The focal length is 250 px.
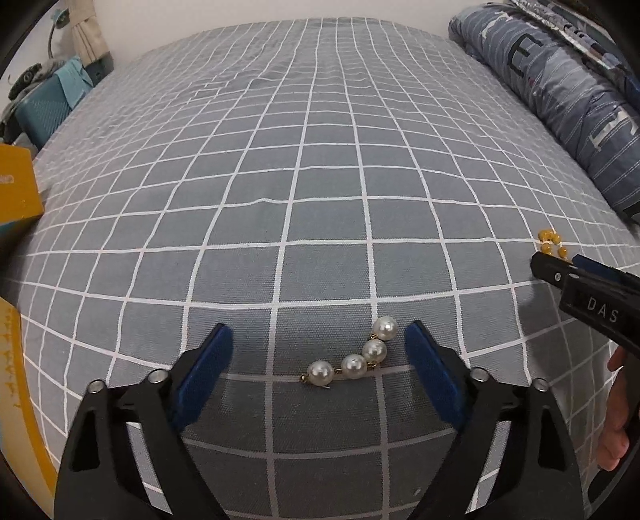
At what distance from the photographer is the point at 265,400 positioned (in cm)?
9.6

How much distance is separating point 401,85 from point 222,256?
1.322 ft

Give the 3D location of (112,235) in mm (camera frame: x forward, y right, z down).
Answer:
(147, -167, -22)

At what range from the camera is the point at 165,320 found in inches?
4.49

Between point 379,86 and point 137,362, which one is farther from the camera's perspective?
point 379,86

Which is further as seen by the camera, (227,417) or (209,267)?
(209,267)

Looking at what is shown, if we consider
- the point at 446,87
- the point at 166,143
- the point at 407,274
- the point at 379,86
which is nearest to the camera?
the point at 407,274

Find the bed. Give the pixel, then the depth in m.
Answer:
(320,168), 0.181 m

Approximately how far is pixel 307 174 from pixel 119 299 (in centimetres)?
16.0

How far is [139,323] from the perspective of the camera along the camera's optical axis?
0.112m

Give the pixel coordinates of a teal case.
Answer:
(44, 108)

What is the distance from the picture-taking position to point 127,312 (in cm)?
11.5

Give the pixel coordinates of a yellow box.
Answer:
(16, 188)

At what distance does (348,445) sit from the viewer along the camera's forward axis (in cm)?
8.5

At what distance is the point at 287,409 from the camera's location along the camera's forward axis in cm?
9.4

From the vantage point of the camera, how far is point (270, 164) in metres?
0.185

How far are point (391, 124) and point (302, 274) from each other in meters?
0.207

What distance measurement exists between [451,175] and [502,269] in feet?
0.314

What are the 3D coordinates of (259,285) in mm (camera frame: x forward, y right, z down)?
(126, -31, 12)

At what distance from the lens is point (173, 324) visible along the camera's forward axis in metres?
0.113
